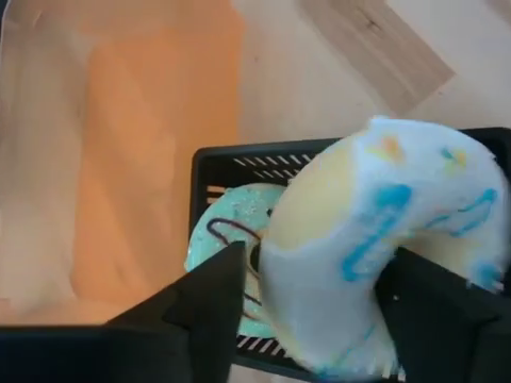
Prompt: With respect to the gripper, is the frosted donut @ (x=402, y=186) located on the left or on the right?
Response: Right, I think.

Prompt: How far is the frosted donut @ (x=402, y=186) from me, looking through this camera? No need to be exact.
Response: Looks like 3 inches.

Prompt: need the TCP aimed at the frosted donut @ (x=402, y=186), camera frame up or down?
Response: Up from the camera's view.

